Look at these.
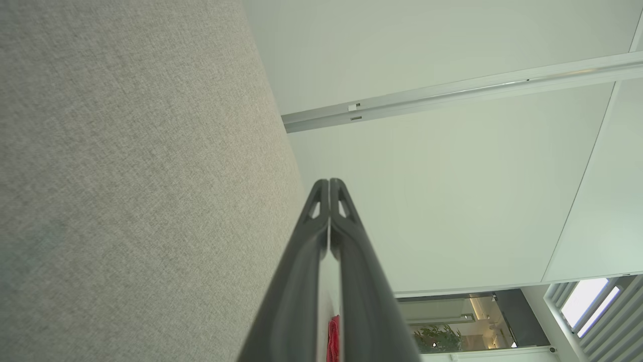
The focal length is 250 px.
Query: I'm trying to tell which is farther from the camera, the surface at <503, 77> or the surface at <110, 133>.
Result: The surface at <503, 77>.
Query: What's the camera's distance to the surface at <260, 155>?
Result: 12.5 in.
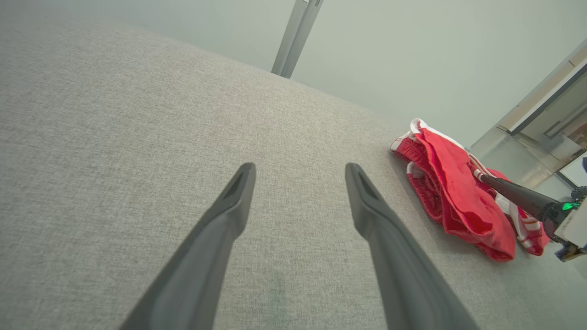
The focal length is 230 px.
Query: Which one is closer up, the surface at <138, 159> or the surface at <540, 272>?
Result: The surface at <138, 159>.
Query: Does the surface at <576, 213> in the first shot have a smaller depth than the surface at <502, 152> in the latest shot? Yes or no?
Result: Yes.
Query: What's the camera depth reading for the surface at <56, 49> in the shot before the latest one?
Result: 4.6 in.
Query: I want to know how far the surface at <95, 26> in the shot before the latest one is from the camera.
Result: 5.3 in.
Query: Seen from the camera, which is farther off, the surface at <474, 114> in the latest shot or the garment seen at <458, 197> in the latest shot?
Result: The surface at <474, 114> in the latest shot.
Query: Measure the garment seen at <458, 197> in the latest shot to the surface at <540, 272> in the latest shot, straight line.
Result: 8.7 in.
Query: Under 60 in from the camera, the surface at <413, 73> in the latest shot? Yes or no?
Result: Yes.
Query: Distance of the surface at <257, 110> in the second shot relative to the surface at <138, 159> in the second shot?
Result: 5.7 in.
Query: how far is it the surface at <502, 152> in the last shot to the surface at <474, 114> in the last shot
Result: 96.4 in.
